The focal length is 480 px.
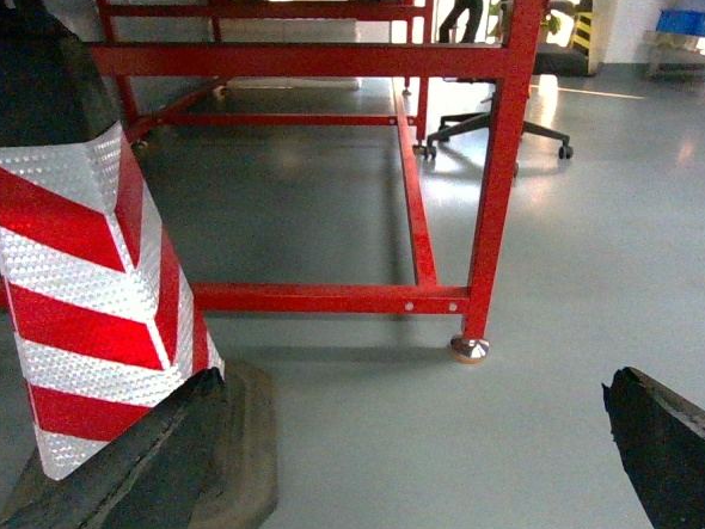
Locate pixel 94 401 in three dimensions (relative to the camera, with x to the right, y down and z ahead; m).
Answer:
(-0.307, 0.164, 0.577)

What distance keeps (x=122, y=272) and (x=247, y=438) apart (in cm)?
36.4

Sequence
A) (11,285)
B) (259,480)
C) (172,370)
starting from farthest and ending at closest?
(259,480) > (172,370) > (11,285)

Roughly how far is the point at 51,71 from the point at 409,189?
988 millimetres

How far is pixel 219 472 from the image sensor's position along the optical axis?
26.95 inches

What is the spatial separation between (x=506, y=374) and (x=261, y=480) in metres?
0.496

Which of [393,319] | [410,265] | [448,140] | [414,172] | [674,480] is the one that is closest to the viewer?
[674,480]

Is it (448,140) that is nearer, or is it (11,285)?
(11,285)

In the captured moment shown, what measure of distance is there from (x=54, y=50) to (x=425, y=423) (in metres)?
0.717

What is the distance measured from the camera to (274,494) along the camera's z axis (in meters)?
0.679

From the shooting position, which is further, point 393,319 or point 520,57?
point 393,319

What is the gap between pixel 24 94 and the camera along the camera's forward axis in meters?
0.450

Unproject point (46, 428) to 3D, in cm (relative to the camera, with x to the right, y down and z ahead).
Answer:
(-36.8, 19.7, 58.4)

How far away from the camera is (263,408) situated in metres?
0.815

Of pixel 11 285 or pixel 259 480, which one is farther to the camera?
pixel 259 480

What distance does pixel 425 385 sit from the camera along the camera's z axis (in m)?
0.894

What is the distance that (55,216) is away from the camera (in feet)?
1.612

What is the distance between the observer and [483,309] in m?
0.892

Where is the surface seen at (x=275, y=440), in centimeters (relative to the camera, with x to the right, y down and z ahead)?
(-12.2, 27.9, 76.1)

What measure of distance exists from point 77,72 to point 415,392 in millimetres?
698

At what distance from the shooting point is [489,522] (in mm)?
665

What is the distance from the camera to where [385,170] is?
1919 mm
